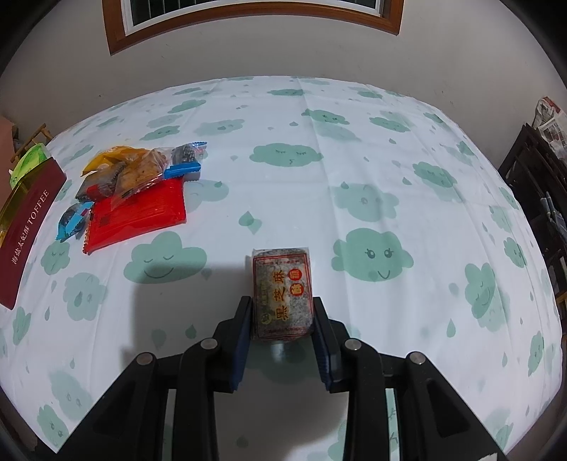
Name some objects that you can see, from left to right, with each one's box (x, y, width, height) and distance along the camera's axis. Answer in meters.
1. yellow snack packet: [82, 146, 67, 30]; 0.177 m
2. red snack packet: [83, 178, 103, 76]; 0.153 m
3. brown cookie package: [112, 149, 56, 59]; 0.151 m
4. blue wrapped candy: [163, 142, 44, 37]; 0.180 m

